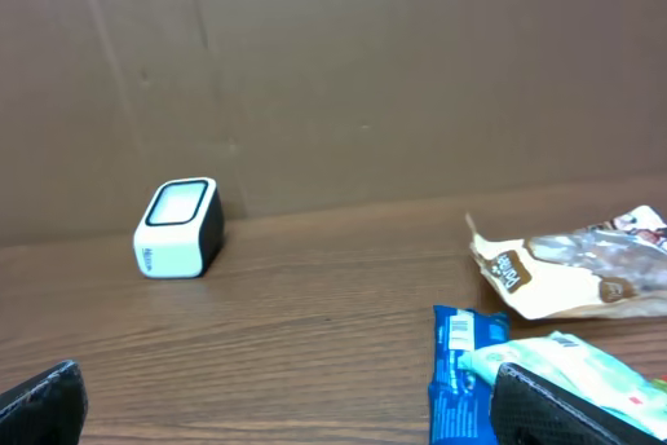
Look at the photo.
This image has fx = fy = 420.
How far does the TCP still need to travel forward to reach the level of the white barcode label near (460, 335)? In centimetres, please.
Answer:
17.9 centimetres
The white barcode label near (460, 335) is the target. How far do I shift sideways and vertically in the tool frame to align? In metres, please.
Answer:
right by 0.128 metres / down by 0.128 metres
